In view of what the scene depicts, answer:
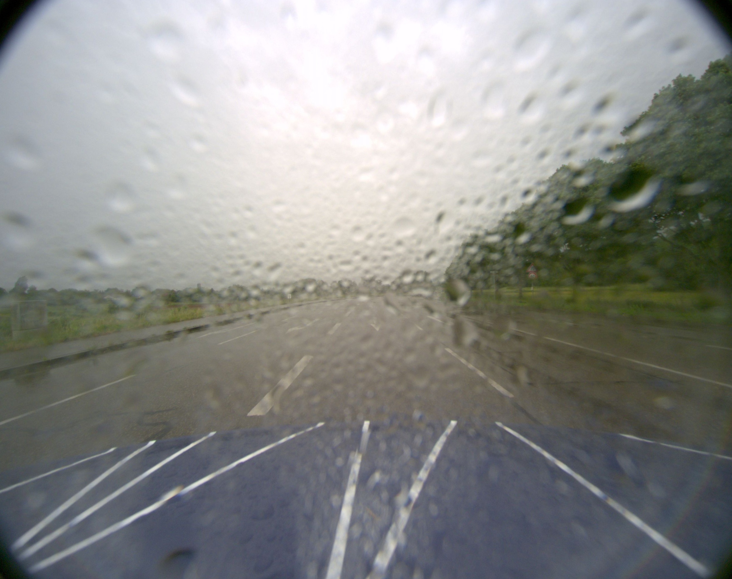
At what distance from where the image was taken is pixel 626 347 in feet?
22.3

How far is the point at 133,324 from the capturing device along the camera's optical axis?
40.9 ft

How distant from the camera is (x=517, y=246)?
24.5 m

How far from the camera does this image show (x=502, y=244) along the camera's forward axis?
30.0 meters

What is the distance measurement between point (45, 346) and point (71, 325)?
403 cm

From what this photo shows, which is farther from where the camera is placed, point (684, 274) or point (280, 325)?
point (684, 274)

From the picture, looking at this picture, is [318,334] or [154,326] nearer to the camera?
[318,334]

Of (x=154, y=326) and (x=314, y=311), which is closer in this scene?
(x=154, y=326)

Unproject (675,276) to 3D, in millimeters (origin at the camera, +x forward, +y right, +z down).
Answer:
(41749, 50094, -2503)

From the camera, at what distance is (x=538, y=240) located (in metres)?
22.3

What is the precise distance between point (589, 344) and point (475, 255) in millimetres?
36563

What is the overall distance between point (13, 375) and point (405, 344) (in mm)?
9427

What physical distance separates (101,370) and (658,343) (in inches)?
632

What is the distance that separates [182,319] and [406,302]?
22.7m

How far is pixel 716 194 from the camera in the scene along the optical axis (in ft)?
34.8

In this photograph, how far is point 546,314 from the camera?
17.3m

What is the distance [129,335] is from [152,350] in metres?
3.54

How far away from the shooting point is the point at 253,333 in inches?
433

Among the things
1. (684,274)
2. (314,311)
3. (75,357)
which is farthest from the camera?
(684,274)

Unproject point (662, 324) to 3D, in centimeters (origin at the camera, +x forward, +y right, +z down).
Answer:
(1018, 1169, 129)

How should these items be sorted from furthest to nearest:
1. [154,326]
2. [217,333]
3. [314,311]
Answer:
[314,311] → [154,326] → [217,333]

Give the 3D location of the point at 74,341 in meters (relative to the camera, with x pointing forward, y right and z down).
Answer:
(8.86, -10.10, 1.70)

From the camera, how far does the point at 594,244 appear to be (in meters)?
18.9
